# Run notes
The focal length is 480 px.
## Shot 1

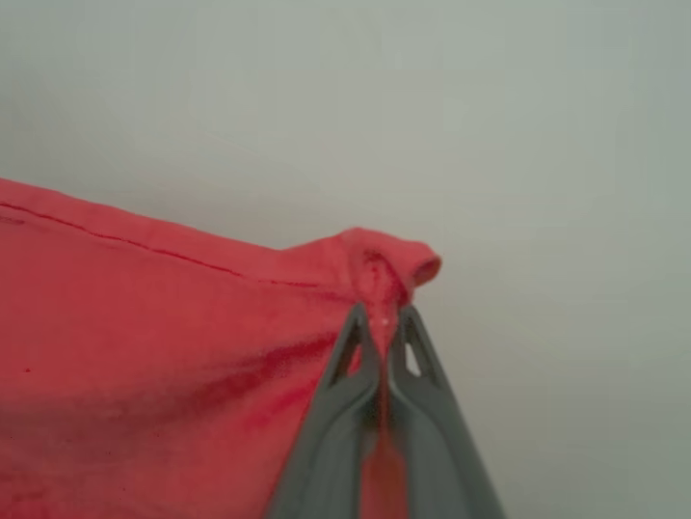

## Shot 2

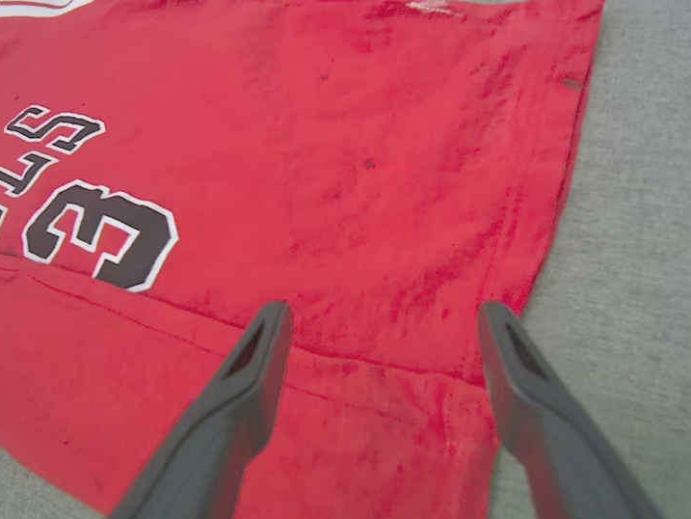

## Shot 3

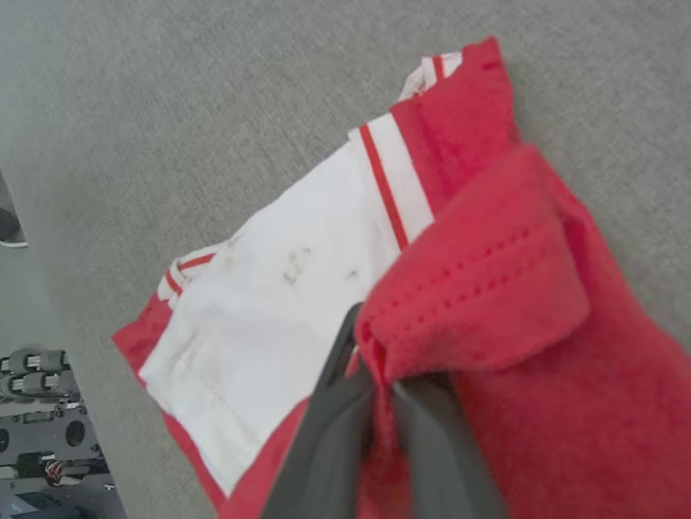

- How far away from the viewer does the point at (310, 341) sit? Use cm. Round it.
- Looks like 16 centimeters.
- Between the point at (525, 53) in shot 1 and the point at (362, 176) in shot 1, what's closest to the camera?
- The point at (525, 53) in shot 1 is the nearer one.
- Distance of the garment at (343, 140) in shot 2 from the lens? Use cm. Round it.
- About 20 centimeters from the camera.
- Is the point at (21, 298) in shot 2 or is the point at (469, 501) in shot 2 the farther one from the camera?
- The point at (21, 298) in shot 2 is the farther one.
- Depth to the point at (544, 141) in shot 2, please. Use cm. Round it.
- Looks like 18 centimeters.
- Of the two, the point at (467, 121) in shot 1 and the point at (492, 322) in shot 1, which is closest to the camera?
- The point at (467, 121) in shot 1 is nearer the lens.
